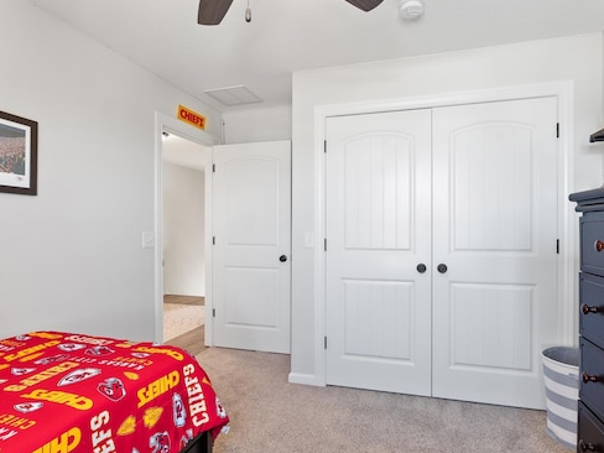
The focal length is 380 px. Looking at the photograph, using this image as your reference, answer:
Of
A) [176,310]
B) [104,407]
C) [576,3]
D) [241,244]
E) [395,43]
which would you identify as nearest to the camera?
[104,407]

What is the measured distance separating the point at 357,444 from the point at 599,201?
169 cm

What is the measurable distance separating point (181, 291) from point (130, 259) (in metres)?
4.26

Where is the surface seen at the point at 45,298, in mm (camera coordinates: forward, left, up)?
(2073, 1405, -394)

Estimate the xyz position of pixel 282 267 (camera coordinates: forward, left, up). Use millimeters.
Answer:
(3656, 187, -396)

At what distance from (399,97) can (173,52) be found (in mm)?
1610

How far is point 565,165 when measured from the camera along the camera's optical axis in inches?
94.8

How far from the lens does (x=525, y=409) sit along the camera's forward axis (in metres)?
2.51

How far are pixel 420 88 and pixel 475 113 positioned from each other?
0.42 m

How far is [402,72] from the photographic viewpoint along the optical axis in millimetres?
2699

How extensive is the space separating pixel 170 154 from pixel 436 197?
14.4ft

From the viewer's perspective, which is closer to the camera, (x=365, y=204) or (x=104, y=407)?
(x=104, y=407)

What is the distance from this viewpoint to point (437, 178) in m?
2.64

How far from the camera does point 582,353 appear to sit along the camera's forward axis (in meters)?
1.28

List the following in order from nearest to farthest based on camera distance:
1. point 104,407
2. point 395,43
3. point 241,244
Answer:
point 104,407
point 395,43
point 241,244

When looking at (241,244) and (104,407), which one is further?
(241,244)

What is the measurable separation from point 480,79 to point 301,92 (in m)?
1.27

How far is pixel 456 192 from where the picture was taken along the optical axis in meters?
2.61

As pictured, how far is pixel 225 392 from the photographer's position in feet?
9.00

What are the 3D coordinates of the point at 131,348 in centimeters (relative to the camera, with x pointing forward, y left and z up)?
(169, 76, -54)

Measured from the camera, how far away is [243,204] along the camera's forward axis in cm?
374

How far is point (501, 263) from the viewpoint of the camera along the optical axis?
2540 mm

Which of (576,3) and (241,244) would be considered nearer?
(576,3)
